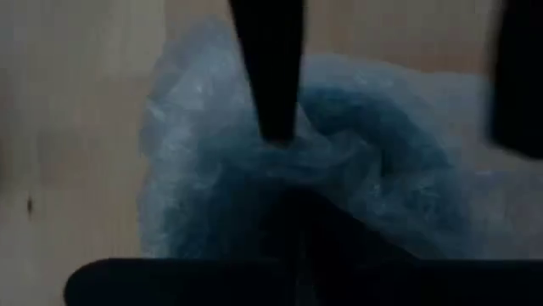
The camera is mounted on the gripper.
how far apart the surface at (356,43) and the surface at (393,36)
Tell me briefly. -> Somewhere around 2.3 cm.
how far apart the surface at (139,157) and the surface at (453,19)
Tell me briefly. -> Somewhere around 21.3 cm.
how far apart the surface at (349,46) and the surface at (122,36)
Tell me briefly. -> Somewhere around 14.2 cm.
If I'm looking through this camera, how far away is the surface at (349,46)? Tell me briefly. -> Roughly 17.0 cm.
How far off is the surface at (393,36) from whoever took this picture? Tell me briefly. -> Looks like 16.9 cm.
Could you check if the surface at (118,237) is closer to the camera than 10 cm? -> No.
